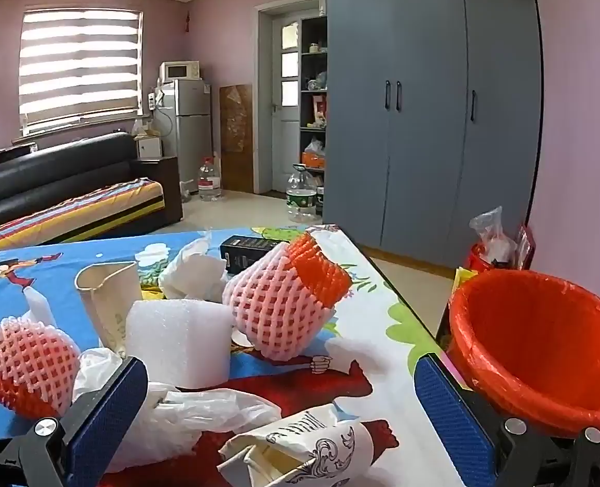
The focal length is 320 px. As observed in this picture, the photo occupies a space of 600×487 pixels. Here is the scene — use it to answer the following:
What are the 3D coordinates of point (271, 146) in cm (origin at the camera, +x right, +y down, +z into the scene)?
(-30.1, -107.1, 340.2)

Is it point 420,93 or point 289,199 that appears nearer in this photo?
point 420,93

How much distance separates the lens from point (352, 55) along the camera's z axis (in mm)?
1564

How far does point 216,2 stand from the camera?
2872 mm

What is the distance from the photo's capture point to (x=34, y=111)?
6.757 feet

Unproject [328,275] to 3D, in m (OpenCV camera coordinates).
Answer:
(0.022, 0.025, 0.246)

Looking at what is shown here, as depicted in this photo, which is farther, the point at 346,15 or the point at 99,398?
the point at 346,15

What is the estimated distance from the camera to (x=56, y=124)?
231.0cm

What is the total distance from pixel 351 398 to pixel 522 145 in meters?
1.619

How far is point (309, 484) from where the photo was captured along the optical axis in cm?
12.0

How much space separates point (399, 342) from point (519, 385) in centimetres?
12.8

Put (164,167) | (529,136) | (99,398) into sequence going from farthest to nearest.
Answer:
(164,167), (529,136), (99,398)

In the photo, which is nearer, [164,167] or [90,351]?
[90,351]

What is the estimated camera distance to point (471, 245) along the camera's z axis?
1563 mm

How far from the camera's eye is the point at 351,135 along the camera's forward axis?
1.742 meters

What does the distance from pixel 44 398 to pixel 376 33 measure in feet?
6.274

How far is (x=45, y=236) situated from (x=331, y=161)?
1817mm

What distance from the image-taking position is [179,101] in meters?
2.981

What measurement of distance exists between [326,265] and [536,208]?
1480 millimetres

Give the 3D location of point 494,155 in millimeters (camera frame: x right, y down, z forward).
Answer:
(981, -465, 1358)

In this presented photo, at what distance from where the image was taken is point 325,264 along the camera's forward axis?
9.86 inches

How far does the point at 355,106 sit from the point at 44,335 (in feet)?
5.852

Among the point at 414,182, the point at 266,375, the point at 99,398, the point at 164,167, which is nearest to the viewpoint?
the point at 99,398
